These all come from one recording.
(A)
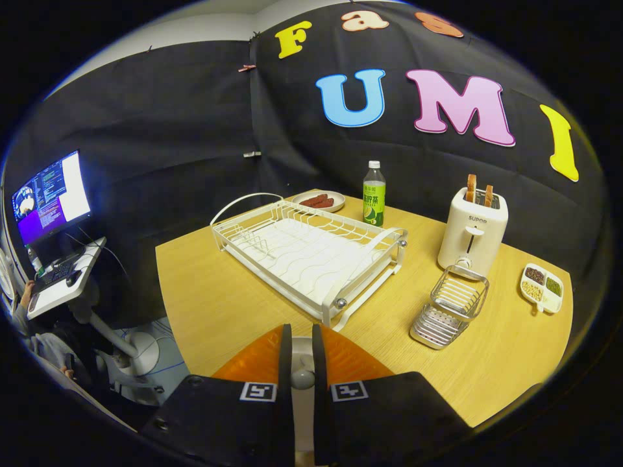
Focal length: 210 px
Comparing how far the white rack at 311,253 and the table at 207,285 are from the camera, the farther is the white rack.
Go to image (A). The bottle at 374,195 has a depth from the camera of 0.517m.
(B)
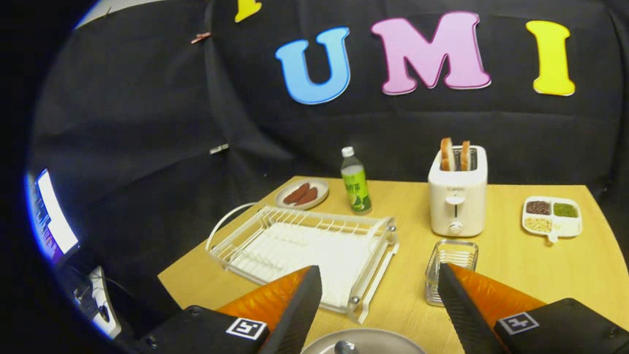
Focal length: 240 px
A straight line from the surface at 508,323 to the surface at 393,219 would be 0.436m long.
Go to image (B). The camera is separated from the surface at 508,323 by 0.049m.
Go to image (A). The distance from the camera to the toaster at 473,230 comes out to 0.296m.
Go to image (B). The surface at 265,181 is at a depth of 1.215m.
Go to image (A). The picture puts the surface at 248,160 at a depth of 1.029m.
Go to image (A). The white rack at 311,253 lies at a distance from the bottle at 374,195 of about 0.232m.
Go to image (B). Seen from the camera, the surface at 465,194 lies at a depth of 0.388m.
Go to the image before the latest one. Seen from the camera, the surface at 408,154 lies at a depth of 0.632m.
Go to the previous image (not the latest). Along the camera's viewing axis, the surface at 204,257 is 0.510m out.
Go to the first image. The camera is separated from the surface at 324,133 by 0.819m.
